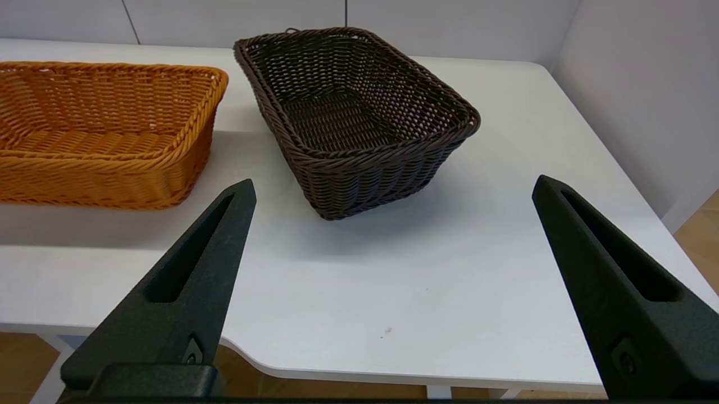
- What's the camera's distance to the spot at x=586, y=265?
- 9.4 cm, roughly.
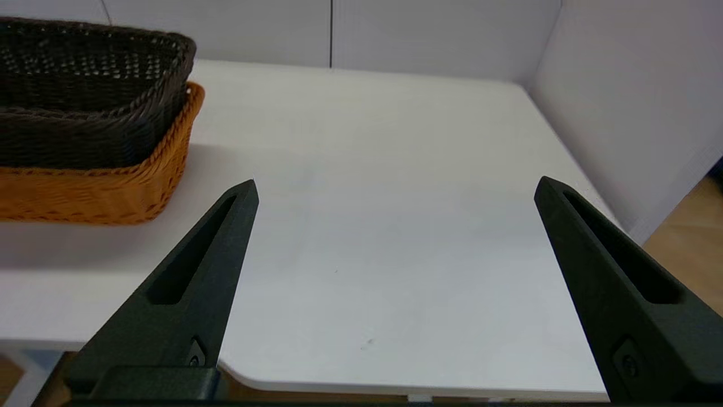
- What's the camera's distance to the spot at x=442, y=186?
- 48.3 cm, roughly.
